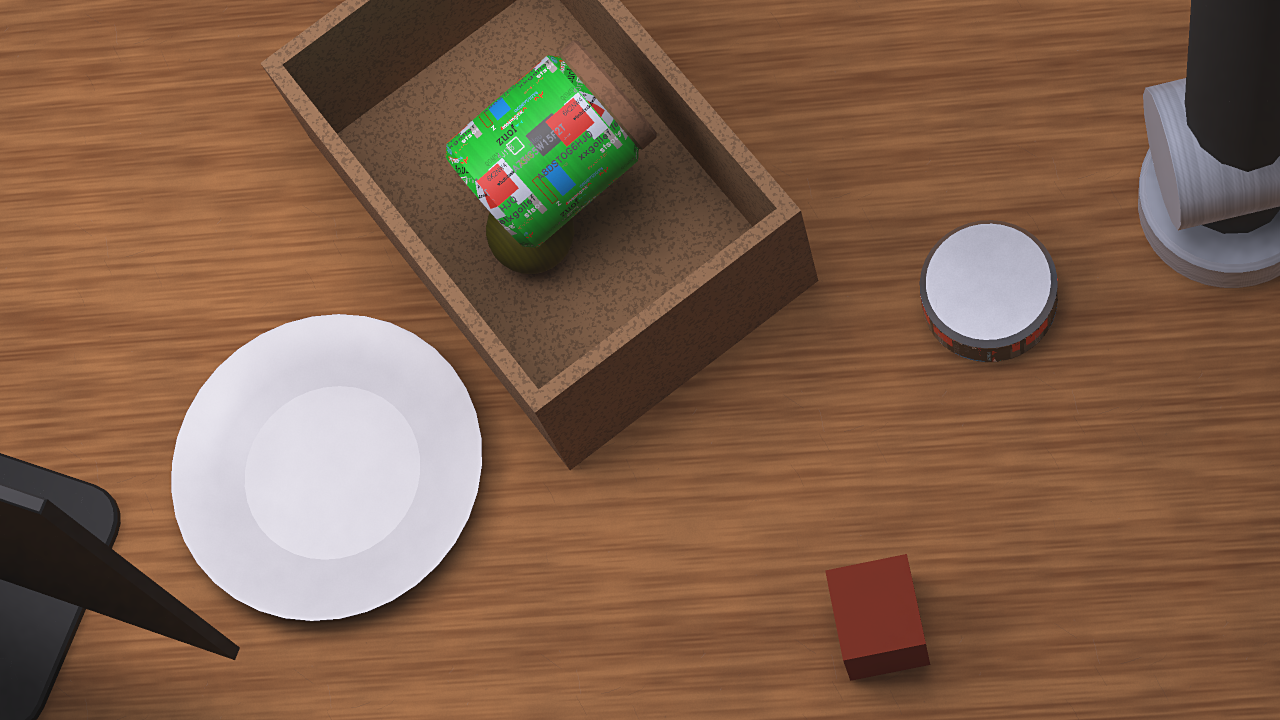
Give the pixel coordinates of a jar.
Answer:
(549, 145)

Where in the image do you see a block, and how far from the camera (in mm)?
[877, 617], 1573 mm

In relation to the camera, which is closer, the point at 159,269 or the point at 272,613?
the point at 272,613

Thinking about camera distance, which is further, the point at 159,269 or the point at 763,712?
the point at 159,269

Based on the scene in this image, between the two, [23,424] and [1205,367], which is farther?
[23,424]

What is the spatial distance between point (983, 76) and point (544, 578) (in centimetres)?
43.4

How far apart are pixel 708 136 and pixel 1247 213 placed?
1.075 ft

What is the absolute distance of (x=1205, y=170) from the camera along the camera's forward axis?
154.8 cm

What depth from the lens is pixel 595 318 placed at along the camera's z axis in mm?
1719

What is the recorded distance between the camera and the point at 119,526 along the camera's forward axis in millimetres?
1722

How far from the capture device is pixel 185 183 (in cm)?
179.9

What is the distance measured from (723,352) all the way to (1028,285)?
0.198m

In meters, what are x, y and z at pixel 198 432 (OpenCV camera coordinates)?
(-0.285, 0.047, 1.719)

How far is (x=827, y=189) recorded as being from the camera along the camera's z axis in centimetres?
172.7

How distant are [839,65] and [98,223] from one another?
50.9 cm

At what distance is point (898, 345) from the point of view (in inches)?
66.36

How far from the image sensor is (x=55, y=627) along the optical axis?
1698 mm

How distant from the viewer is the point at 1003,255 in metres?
1.657

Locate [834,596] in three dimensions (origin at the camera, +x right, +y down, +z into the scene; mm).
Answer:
(115, 140, 1581)
